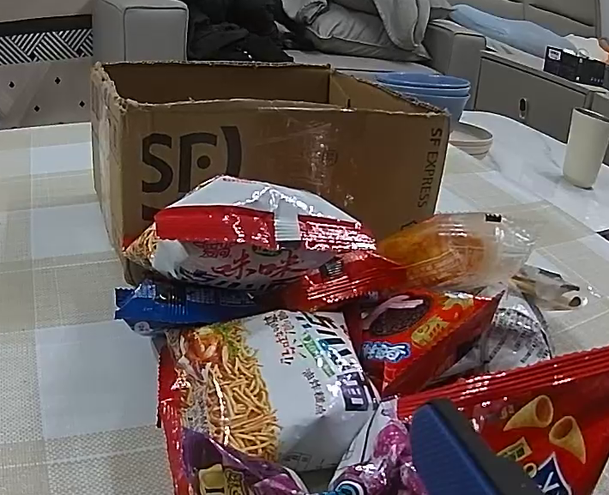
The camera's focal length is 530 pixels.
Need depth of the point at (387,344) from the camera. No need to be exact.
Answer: 9 in
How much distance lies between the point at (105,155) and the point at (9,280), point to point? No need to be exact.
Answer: 4 in
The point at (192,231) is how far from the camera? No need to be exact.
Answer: 8 in
